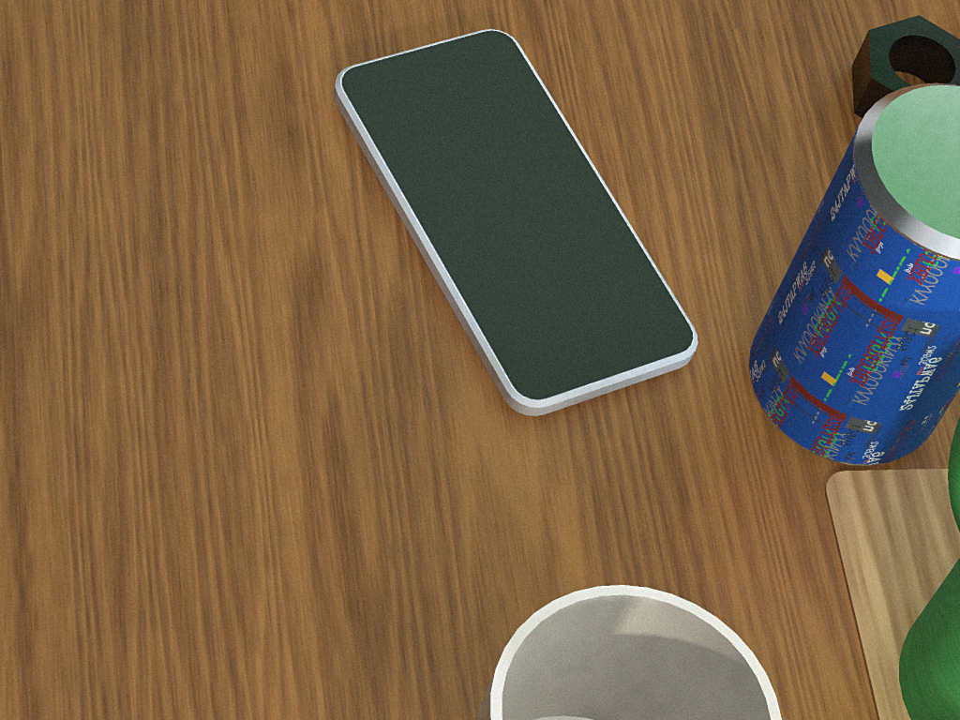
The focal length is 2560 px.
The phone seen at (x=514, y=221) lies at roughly eighty-five centimetres from the camera.
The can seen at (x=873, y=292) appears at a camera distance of seventy-six centimetres.
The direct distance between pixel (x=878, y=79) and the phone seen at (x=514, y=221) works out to fifteen centimetres.
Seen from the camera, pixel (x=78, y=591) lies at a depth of seventy-five centimetres.
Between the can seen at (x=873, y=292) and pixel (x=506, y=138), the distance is sixteen centimetres.
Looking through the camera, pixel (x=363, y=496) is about seventy-nine centimetres away.
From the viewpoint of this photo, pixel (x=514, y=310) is eighty-three centimetres away.
